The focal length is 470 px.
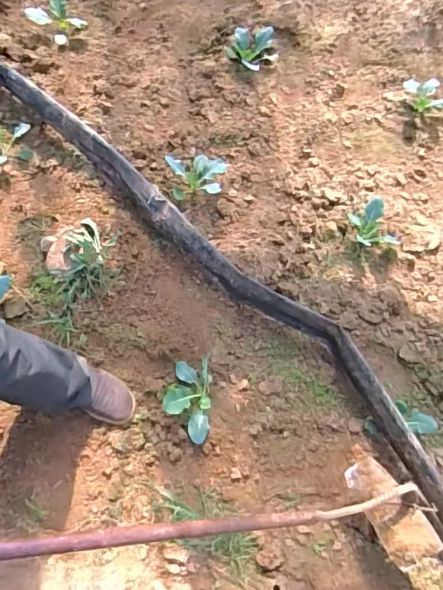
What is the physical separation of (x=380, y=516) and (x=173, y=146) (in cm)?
113.8

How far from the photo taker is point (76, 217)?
1342 millimetres

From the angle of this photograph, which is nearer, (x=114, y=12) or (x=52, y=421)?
(x=52, y=421)

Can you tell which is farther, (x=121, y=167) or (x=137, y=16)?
(x=137, y=16)

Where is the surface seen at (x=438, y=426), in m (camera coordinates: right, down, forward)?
(0.553, 0.335, 1.264)

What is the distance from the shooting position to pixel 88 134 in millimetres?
1340

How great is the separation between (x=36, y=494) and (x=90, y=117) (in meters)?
1.107

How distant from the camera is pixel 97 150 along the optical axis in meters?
1.352

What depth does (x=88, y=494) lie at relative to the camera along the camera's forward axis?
3.673 ft

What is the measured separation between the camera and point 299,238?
1.387m

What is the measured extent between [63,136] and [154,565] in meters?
1.206

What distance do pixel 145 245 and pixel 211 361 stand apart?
0.377m

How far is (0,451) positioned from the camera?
3.667 ft

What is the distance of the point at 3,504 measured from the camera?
1.060 metres

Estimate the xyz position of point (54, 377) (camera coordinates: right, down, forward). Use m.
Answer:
(-0.343, 0.169, 0.951)

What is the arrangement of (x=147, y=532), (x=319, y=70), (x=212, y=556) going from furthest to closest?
(x=319, y=70), (x=212, y=556), (x=147, y=532)

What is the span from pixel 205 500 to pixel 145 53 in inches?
56.08

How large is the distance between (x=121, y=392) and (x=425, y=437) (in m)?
0.786

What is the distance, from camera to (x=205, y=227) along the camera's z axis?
54.71 inches

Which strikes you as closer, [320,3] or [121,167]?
[121,167]

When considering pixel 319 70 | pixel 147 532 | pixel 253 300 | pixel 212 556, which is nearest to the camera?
pixel 147 532

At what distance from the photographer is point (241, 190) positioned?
143.7 centimetres

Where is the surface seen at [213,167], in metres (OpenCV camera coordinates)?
(-0.024, -0.380, 1.389)
